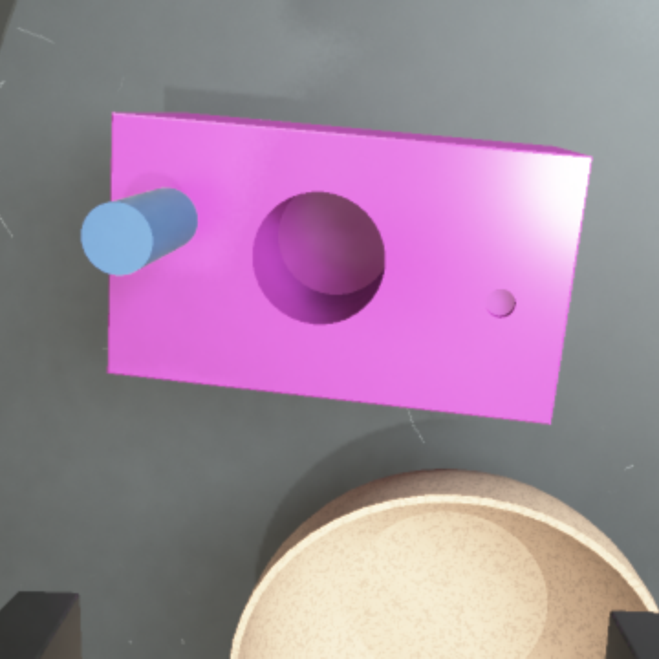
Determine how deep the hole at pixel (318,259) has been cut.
approximately 1.5 inches
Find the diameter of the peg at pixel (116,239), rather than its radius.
approximately 0.6 inches
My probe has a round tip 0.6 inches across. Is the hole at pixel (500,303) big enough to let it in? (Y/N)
N
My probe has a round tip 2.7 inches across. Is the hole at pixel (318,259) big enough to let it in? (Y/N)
N
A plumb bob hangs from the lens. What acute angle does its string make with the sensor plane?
approximately 74°
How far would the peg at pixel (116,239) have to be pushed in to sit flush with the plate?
approximately 1.5 inches
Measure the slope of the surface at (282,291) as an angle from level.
approximately 90°
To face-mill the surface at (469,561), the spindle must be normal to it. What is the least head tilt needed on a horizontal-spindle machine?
approximately 90°
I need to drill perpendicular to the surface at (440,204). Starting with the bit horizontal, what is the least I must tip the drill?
approximately 90°
